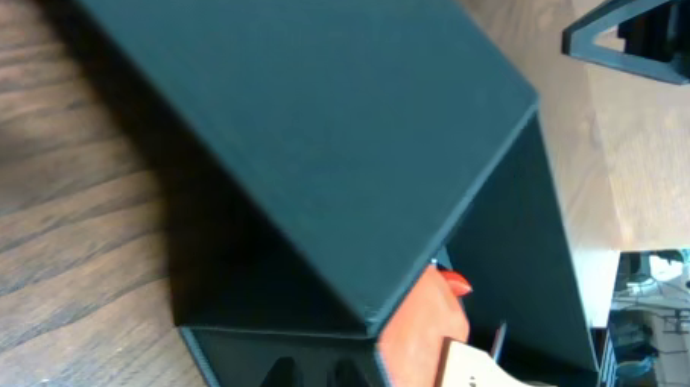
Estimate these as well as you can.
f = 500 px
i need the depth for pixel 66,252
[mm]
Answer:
142mm
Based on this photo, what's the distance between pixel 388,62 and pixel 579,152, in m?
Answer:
0.647m
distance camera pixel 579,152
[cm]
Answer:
74.6cm
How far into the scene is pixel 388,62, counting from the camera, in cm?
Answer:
19.0cm
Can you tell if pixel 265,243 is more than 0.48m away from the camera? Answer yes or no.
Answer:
no
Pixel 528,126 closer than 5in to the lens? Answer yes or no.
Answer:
no
